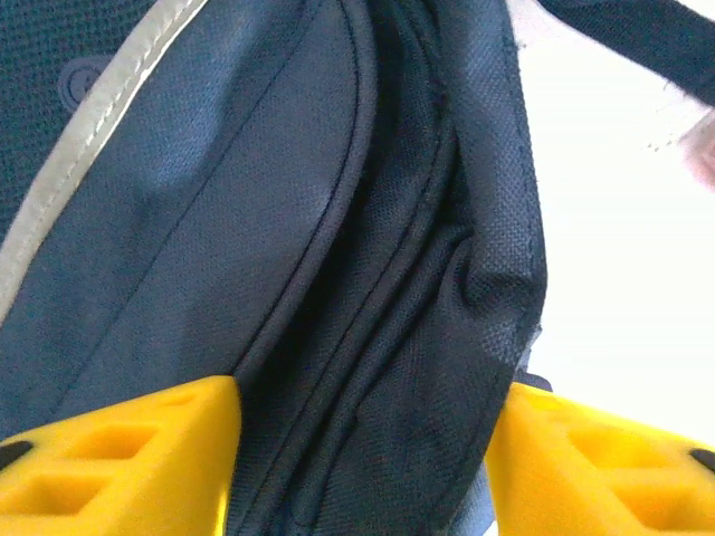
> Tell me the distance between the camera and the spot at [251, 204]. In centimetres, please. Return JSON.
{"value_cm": 9.7}
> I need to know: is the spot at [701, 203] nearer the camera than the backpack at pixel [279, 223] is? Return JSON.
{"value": false}
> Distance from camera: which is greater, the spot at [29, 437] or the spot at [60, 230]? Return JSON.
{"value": "spot at [60, 230]"}
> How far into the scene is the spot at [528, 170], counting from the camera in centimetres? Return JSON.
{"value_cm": 8.0}
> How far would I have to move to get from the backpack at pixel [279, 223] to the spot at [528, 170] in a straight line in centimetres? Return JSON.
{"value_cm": 5.1}
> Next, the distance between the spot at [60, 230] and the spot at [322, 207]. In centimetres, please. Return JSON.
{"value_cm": 6.2}
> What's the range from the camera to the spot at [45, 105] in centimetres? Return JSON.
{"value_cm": 10.2}
